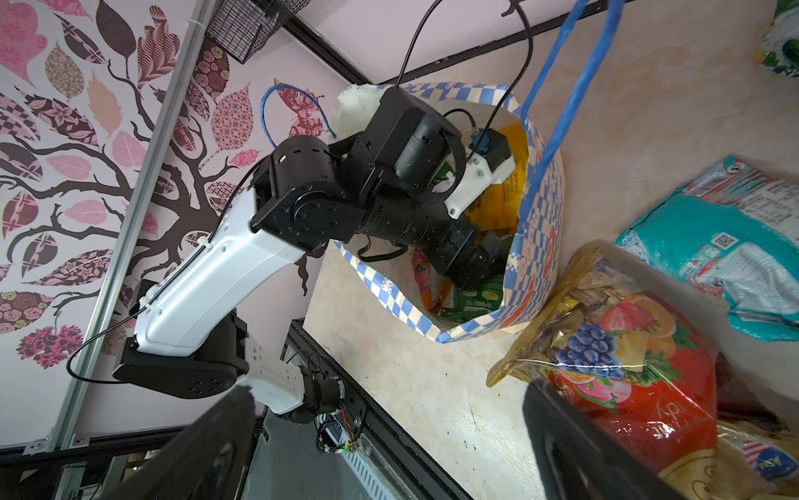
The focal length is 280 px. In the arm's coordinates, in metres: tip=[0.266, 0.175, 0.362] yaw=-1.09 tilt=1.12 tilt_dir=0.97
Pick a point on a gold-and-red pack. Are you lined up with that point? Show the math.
Gold-and-red pack: pixel (640, 368)
Going straight down, the gripper lands at: (592, 393)
Offset right in the picture: about 0.049 m
Offset up in the picture: about 0.020 m
Picture right, in the arm's axes = (cos(yaw), sin(yaw)) = (cos(-1.09), sin(-1.09)) = (0.462, -0.887)
Picture up, in the arm's axes = (-sin(yaw), cos(yaw)) = (0.887, 0.462)
Move = offset right * picture right + offset up * picture up = 0.049 * (0.462, -0.887) + 0.020 * (0.887, 0.462) = (0.040, -0.034) m
Goal = tip + move = (0.266, 0.175) + (0.040, -0.034) = (0.306, 0.141) m
Distance to move = sqrt(0.040^2 + (-0.034)^2) = 0.052 m
Lined up (within 0.02 m)? 0.052 >= 0.02, so no
